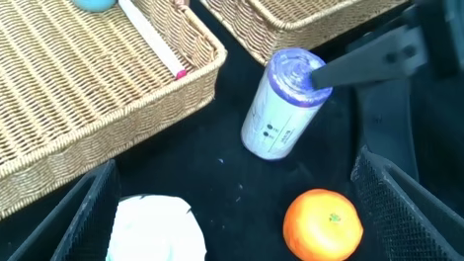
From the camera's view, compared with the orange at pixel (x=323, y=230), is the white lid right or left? left
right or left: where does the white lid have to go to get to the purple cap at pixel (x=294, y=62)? right
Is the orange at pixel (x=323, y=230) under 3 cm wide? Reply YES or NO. NO
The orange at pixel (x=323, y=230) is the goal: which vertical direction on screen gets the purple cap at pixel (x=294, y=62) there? down
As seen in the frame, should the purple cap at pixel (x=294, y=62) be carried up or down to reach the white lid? down
